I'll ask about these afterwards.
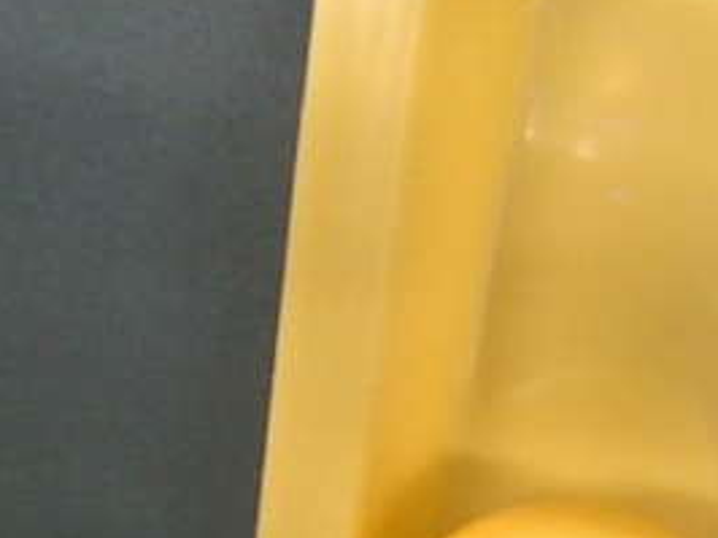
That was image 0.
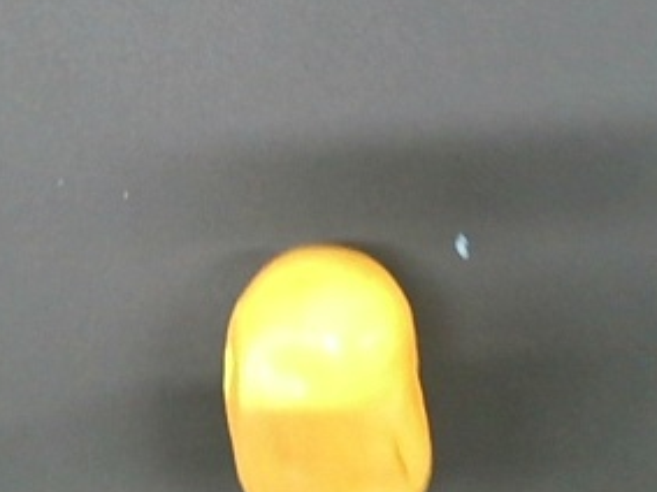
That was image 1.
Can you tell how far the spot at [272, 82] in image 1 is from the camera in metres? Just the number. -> 0.273
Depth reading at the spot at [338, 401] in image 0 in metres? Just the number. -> 0.149
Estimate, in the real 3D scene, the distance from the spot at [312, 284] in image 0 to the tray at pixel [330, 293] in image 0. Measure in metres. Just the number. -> 0.003
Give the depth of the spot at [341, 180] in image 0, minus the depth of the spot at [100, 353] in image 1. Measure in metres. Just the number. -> -0.148
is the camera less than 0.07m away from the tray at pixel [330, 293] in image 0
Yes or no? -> No
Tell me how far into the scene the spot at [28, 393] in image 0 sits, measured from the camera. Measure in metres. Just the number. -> 0.194
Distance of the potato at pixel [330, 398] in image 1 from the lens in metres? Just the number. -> 0.250
